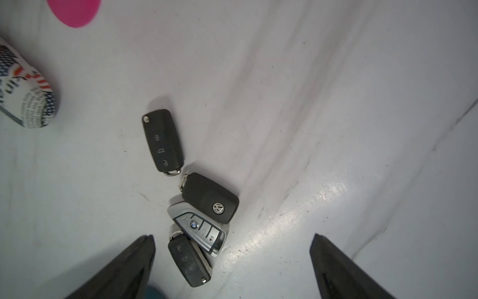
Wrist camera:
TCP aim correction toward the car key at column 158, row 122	0.08 m to the left, 0.03 m up
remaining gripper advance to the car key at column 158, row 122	0.10 m
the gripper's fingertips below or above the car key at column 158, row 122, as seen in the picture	below
